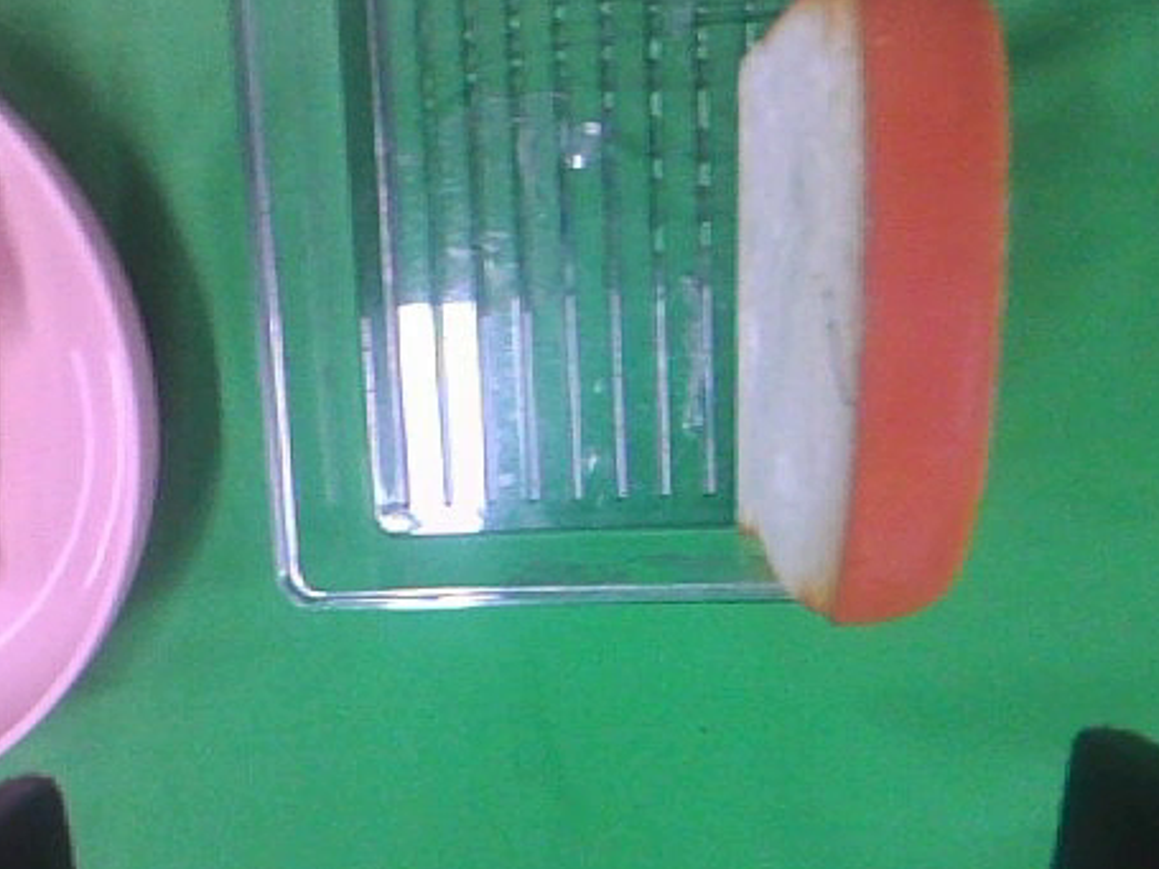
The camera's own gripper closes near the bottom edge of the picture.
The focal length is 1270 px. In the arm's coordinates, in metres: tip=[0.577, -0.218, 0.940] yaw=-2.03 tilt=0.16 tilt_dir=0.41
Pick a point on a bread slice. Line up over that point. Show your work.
Bread slice: pixel (872, 90)
Where the gripper would land: (621, 438)
Error right in the image ≈ 0.036 m
Error up in the image ≈ 0.072 m
Image right, in the arm's axes = (cos(yaw), sin(yaw)) = (cos(-2.03), sin(-2.03)) = (-0.443, -0.896)
Image up, in the arm's axes = (-sin(yaw), cos(yaw)) = (0.896, -0.443)
Move = error right × image right + error up × image up = 0.036 × (-0.443, -0.896) + 0.072 × (0.896, -0.443) = (0.049, -0.064) m
New position = tip + move = (0.577, -0.218) + (0.049, -0.064) = (0.626, -0.282) m
Length of the move = √(0.049² + (-0.064)²) = 0.081 m
Already lined up (within 0.02 m)? 0.081 ≥ 0.02, so no
